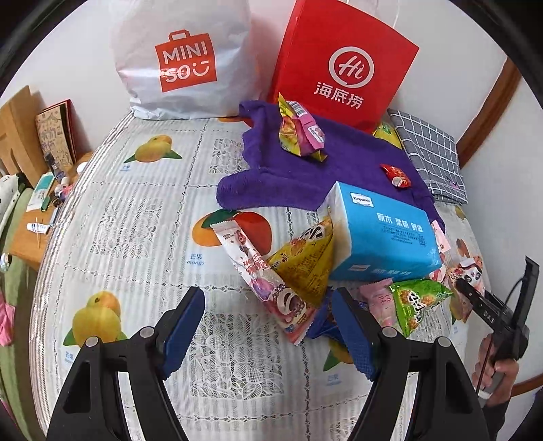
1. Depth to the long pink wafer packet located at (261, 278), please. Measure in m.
0.170
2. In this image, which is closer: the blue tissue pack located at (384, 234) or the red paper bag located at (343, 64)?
blue tissue pack
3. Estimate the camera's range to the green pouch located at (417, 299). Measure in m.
0.182
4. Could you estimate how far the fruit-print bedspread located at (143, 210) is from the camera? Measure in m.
0.200
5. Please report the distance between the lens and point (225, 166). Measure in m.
0.258
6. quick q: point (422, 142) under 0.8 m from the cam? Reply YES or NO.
YES
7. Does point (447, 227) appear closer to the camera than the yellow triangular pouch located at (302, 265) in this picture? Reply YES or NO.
NO
